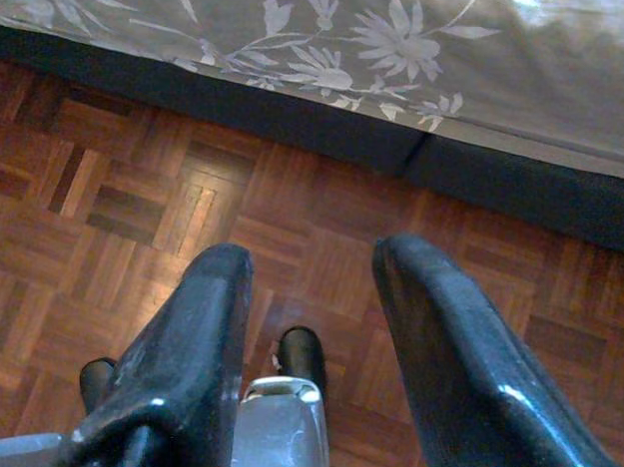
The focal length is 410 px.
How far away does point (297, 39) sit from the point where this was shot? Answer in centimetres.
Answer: That's 43.0cm.
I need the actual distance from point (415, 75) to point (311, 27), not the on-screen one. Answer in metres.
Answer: They're about 0.120m apart.
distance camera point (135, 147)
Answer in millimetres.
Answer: Approximately 722mm.
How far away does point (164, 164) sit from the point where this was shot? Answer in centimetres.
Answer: Close to 71.8cm.
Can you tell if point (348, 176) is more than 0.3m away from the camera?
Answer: yes
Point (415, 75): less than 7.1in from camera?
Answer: no
